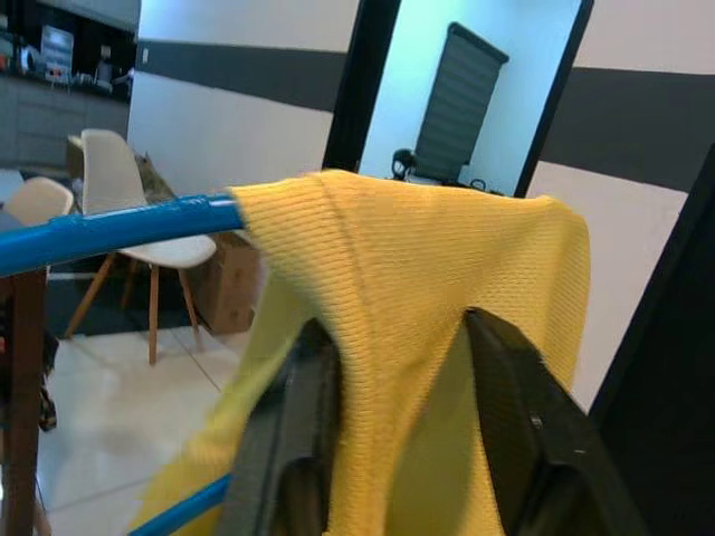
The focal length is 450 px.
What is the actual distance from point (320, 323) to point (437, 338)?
3.1cm

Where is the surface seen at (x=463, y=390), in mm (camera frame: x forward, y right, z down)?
(105, 24, 30)

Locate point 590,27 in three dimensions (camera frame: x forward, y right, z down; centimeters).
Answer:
(84.8, 43.4, -43.9)

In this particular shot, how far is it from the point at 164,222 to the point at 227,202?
0.036 feet

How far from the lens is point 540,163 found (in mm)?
926

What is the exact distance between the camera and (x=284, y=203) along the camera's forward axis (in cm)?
7.4

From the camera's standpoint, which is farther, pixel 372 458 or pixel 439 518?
pixel 439 518

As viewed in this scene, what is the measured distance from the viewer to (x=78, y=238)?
0.241 ft

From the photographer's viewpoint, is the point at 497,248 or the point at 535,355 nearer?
the point at 535,355

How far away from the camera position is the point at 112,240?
0.250 feet

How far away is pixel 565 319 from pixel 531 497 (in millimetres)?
74

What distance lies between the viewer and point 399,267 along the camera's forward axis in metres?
0.087

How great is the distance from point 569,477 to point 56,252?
8.7 cm

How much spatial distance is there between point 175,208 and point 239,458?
43 mm

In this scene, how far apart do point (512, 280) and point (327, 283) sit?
60mm

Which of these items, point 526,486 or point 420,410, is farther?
point 420,410

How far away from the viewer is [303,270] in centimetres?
7.6

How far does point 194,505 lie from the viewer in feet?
0.312

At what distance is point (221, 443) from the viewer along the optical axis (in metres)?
0.098

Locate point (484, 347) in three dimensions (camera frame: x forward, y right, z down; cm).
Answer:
(8.8, 2.4, 1.7)

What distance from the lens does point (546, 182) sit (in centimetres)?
92.3
